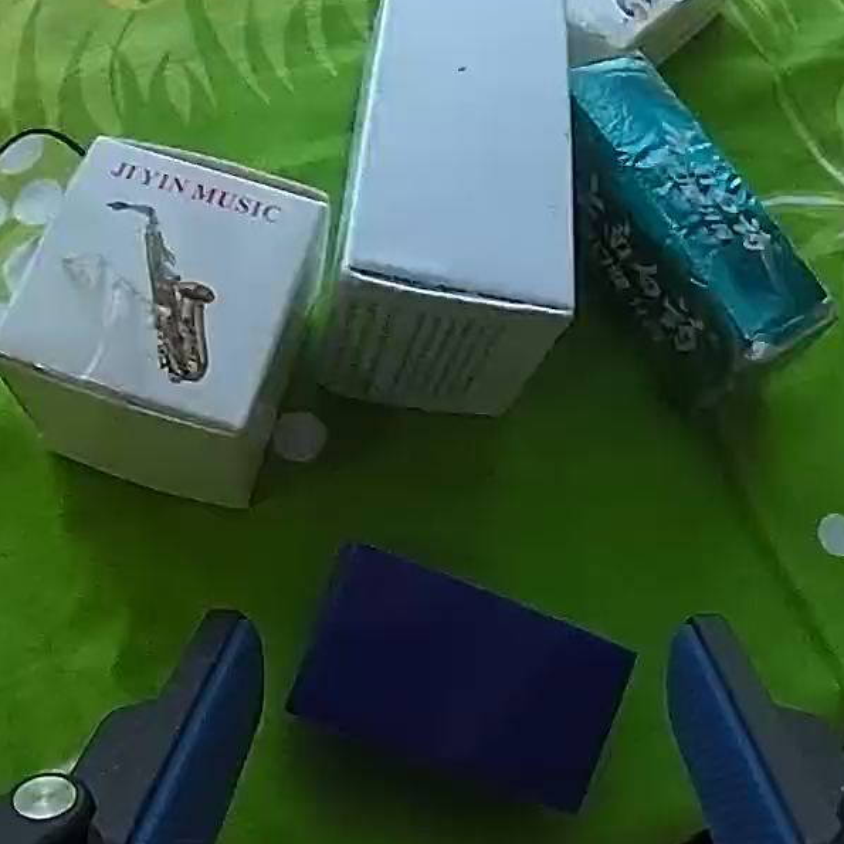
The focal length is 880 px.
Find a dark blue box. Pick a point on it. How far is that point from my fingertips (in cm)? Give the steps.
Where the fingertips would meet: pixel (458, 627), depth ≈ 13.1 cm
Dark blue box: pixel (431, 670), depth ≈ 12.3 cm
Ahead = object depth - fingertip depth = 12.3 - 13.1 = -0.8 cm
Right of the fingertips ≈ -0.4 cm
Down from the fingertips ≈ 0.4 cm
Total distance = sqrt(ahead^2 + right^2 + down^2) = sqrt((-0.8)^2 + (-0.4)^2 + 0.4^2) = 1.0 cm
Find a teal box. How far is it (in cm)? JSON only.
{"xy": [675, 241], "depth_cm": 15.5}
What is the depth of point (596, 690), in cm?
12.7
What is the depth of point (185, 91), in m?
0.183
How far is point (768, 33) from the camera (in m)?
0.230
